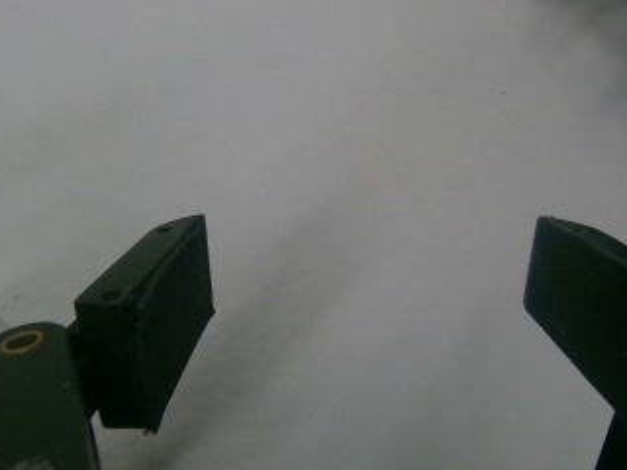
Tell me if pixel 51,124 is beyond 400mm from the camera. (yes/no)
No

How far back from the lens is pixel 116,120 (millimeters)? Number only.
163

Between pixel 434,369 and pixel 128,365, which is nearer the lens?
pixel 128,365

